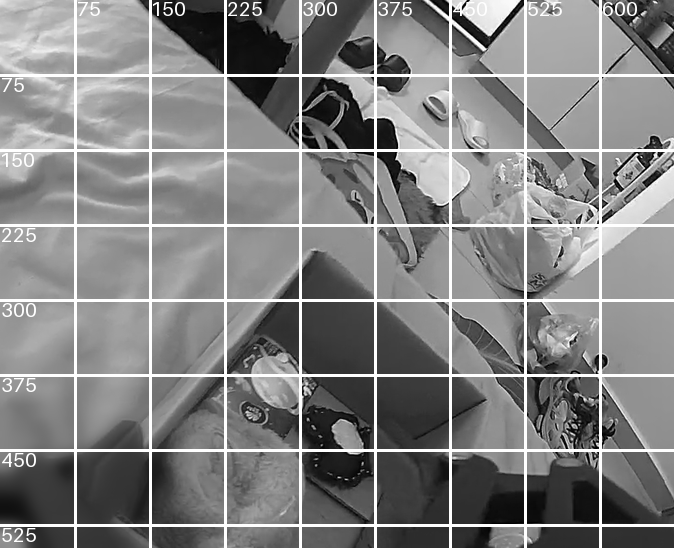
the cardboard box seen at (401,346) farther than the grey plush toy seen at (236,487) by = 0.095 m.
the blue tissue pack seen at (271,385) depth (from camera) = 0.290 m.
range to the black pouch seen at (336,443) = 0.296 m.
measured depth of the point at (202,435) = 0.217 m.
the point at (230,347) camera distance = 0.221 m.
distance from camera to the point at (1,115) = 0.315 m.
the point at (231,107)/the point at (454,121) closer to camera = The point at (231,107).
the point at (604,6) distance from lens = 1.720 m.
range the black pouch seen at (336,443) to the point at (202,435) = 0.104 m.
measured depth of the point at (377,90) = 1.520 m.
